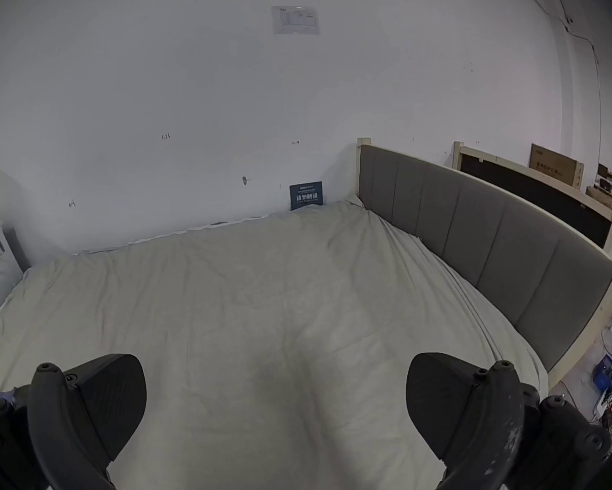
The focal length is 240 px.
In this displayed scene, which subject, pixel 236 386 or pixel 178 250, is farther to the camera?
pixel 178 250

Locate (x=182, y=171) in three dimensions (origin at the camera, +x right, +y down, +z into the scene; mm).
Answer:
(-577, -350, 982)

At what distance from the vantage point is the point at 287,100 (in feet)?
3.213

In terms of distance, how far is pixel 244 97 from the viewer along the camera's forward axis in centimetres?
91.4

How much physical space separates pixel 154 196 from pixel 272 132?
663 mm

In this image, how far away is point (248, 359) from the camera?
0.469 m

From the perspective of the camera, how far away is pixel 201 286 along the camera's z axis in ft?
2.215

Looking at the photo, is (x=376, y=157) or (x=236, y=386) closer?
(x=236, y=386)

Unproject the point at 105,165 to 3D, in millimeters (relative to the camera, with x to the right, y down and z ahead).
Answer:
(-959, -389, 819)

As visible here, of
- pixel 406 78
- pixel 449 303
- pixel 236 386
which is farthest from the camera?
pixel 406 78

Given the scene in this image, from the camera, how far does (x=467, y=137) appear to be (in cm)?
139.7

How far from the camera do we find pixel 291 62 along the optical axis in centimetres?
89.1

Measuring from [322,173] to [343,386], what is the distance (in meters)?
1.032

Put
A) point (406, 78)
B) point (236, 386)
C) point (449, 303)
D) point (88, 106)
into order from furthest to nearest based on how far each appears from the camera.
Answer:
point (406, 78)
point (88, 106)
point (449, 303)
point (236, 386)

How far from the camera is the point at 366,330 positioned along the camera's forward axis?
0.530m

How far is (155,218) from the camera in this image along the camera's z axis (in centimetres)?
103.9

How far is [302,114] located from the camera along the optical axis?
1.033 meters

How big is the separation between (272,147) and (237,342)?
89.8 centimetres

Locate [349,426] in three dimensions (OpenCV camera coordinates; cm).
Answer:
(8.9, 32.9, 34.6)

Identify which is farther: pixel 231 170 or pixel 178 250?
pixel 231 170

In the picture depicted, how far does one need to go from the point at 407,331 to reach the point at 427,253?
314 mm

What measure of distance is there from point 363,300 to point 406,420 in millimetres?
325

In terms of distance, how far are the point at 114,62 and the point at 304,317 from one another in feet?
4.307
